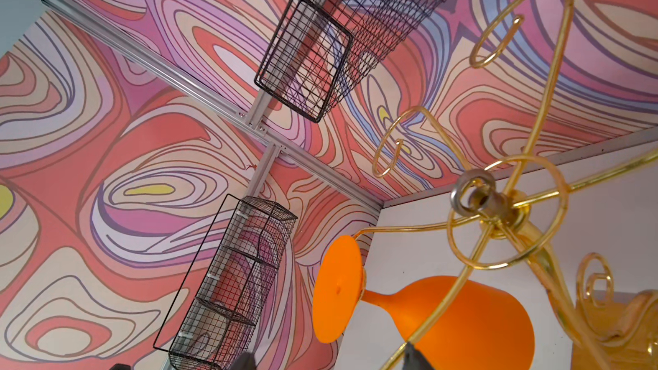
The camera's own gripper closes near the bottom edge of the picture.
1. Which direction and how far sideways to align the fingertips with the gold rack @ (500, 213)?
right: 83 mm
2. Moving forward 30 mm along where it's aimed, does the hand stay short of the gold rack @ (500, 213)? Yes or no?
yes
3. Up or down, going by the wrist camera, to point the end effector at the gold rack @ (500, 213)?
up
